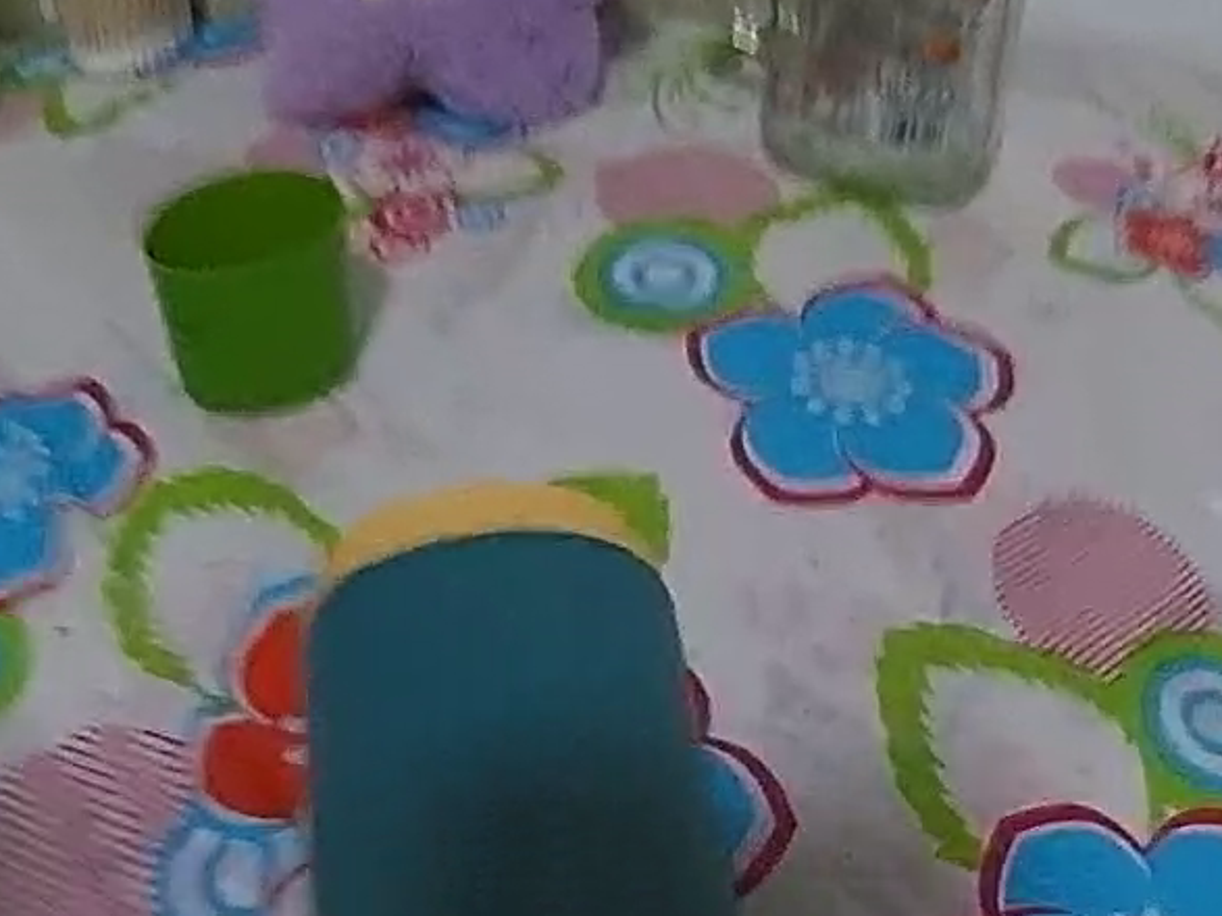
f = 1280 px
1. Am I right that the small green plastic cup is wider than 110 mm?
a. Yes
b. No
b. No
2. Compute the depth of the floral tabletop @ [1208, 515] in camera coordinates.
a. 99 mm
b. 142 mm
c. 204 mm
d. 291 mm
d. 291 mm
